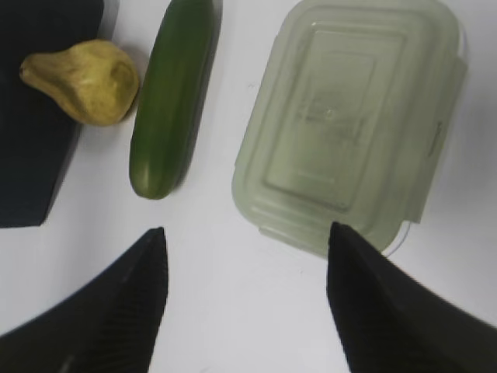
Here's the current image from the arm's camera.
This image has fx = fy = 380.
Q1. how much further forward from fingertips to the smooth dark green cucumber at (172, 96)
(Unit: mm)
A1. around 187 mm

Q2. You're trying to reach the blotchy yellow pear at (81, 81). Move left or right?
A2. left

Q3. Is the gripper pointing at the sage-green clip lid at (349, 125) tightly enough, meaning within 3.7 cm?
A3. no

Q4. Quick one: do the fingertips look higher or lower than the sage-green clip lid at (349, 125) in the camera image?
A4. lower

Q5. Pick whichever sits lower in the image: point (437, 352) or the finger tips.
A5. point (437, 352)

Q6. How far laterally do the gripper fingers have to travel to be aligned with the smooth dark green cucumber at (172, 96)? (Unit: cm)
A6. left by 5.3 cm

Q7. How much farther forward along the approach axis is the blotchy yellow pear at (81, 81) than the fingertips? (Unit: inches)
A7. around 8.2 in

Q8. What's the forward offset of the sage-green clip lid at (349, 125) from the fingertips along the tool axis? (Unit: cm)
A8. around 9.1 cm

